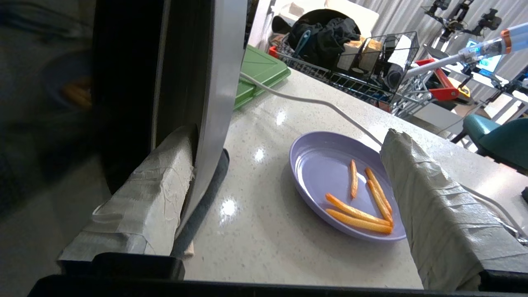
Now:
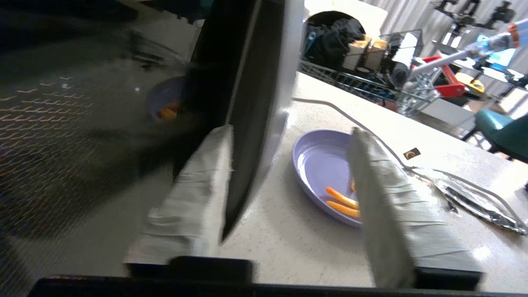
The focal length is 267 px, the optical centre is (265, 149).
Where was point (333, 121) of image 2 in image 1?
[330, 123]
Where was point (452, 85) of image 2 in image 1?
[446, 88]
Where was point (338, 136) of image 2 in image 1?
[337, 138]
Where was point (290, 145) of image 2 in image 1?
[287, 147]
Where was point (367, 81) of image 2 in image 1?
[361, 82]
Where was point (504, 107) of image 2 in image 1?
[489, 112]
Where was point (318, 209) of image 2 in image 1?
[317, 217]
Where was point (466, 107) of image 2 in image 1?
[453, 111]
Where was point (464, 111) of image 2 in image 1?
[452, 115]
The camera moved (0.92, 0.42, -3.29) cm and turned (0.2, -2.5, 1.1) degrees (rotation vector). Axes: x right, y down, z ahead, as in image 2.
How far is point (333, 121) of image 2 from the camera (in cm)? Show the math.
Match in image 1: (330, 123)
Lens distortion: small
Corrected for the turn = (330, 123) rotated by (-0.2, 2.5, -1.1) degrees = (342, 122)
Disparity in x = 342 − 333 = 9 px, too small to triangulate
Estimated depth ≈ 55.0 cm
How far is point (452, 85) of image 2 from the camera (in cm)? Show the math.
Match in image 1: (446, 88)
Lens distortion: small
Corrected for the turn = (446, 88) rotated by (-0.2, 2.5, -1.1) degrees = (462, 83)
Disparity in x = 462 − 452 = 10 px
Pixels from centre = 462 − 265 = 197 px
Depth = (focal length × move right − pixels from centre × move ahead) ÷ disparity = (267 × 0.92 − 197 × (-3.29)) ÷ 10 = (245.64 − (-648.13)) ÷ 10 = 893.77 ÷ 10 = 89.4 cm
